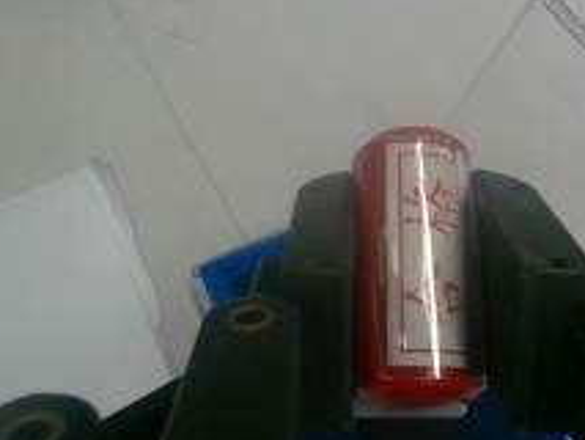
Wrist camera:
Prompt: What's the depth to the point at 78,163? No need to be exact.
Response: 0.25 metres

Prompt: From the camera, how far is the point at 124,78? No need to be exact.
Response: 0.27 metres

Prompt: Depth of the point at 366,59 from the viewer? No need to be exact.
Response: 0.27 metres

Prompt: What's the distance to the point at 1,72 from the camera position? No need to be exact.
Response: 0.27 metres

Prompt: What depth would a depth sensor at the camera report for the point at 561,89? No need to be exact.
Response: 0.25 metres

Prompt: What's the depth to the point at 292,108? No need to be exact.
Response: 0.25 metres

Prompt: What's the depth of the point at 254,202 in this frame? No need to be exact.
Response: 0.23 metres

